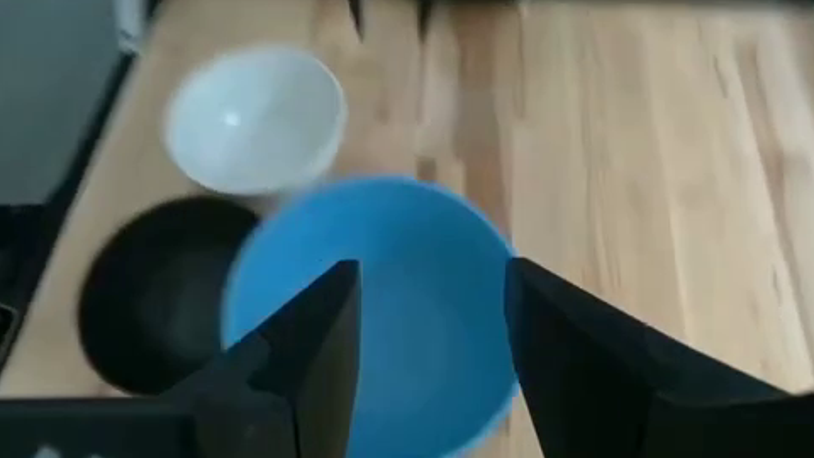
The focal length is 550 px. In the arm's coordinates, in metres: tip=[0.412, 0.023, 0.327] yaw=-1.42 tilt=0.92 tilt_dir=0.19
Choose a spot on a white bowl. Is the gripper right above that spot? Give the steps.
White bowl: pixel (258, 107)
Going straight down, the gripper lands at: (432, 430)
Offset right in the image ~ -0.151 m
Offset up in the image ~ 0.298 m
Image right, in the arm's axes = (cos(yaw), sin(yaw)) = (cos(-1.42), sin(-1.42)) = (0.150, -0.989)
Image up, in the arm's axes = (-sin(yaw), cos(yaw)) = (0.989, 0.150)
Move = offset right * image right + offset up * image up = -0.151 * (0.150, -0.989) + 0.298 * (0.989, 0.150) = (0.272, 0.194) m
Target = tip + move = (0.412, 0.023) + (0.272, 0.194) = (0.684, 0.217) m
Length of the move = sqrt(0.272**2 + 0.194**2) = 0.334 m
Lined up (within 0.02 m)? 0.334 >= 0.02, so no
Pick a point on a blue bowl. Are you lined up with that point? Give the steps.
Blue bowl: pixel (385, 221)
Going straight down, the gripper lands at: (432, 430)
Offset right in the image ~ -0.023 m
Offset up in the image ~ 0.109 m
Image right, in the arm's axes = (cos(yaw), sin(yaw)) = (cos(-1.42), sin(-1.42)) = (0.150, -0.989)
Image up, in the arm's axes = (-sin(yaw), cos(yaw)) = (0.989, 0.150)
Move = offset right * image right + offset up * image up = -0.023 * (0.150, -0.989) + 0.109 * (0.989, 0.150) = (0.104, 0.039) m
Target = tip + move = (0.412, 0.023) + (0.104, 0.039) = (0.516, 0.062) m
Length of the move = sqrt(0.104**2 + 0.039**2) = 0.111 m
Lined up (within 0.02 m)? 0.111 >= 0.02, so no
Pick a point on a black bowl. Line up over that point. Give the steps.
Black bowl: pixel (156, 280)
Going straight down, the gripper lands at: (432, 430)
Offset right in the image ~ -0.216 m
Offset up in the image ~ 0.130 m
Image right, in the arm's axes = (cos(yaw), sin(yaw)) = (cos(-1.42), sin(-1.42)) = (0.150, -0.989)
Image up, in the arm's axes = (-sin(yaw), cos(yaw)) = (0.989, 0.150)
Move = offset right * image right + offset up * image up = -0.216 * (0.150, -0.989) + 0.130 * (0.989, 0.150) = (0.096, 0.233) m
Target = tip + move = (0.412, 0.023) + (0.096, 0.233) = (0.508, 0.256) m
Length of the move = sqrt(0.096**2 + 0.233**2) = 0.252 m
Lined up before the move (within 0.02 m)? 0.252 >= 0.02, so no
